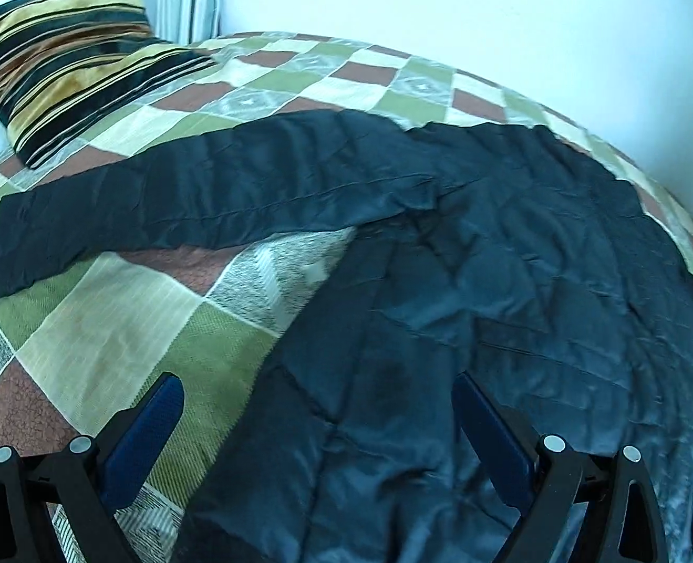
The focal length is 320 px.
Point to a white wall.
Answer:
[475,14]

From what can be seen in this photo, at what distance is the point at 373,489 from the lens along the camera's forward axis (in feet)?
0.311

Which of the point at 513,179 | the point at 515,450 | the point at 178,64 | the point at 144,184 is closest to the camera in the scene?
the point at 515,450

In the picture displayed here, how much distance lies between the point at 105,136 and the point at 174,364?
296 millimetres

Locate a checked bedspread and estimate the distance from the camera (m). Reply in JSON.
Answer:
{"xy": [107, 324], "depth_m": 0.135}

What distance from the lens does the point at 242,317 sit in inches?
5.97

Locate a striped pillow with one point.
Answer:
(71,51)

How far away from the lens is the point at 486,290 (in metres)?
0.158

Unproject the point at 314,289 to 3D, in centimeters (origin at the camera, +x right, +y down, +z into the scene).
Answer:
(-1.6, 0.4, 16.8)

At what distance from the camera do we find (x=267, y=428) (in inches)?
4.03

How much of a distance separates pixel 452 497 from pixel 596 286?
17.6cm

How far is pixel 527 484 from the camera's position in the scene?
56 mm

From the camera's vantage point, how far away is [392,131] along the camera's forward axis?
24.0cm

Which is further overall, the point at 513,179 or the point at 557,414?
the point at 513,179

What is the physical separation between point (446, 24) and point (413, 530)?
704 millimetres

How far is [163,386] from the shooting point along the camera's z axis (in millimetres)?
83

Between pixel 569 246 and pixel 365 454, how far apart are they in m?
0.204

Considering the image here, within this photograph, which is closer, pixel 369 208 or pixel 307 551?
pixel 307 551

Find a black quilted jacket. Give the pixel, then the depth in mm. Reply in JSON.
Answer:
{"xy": [501, 288], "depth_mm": 159}

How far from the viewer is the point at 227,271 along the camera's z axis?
0.547 feet

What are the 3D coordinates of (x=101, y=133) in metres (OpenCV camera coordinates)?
(-0.271, -0.172, 0.258)
